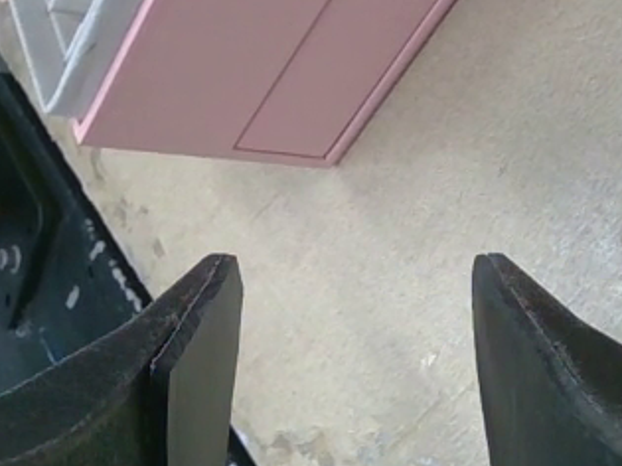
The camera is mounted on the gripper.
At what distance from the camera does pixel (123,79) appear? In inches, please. 7.5 inches.
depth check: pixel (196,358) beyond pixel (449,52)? No.
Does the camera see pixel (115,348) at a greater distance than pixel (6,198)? No.
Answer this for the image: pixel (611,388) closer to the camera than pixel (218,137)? Yes.
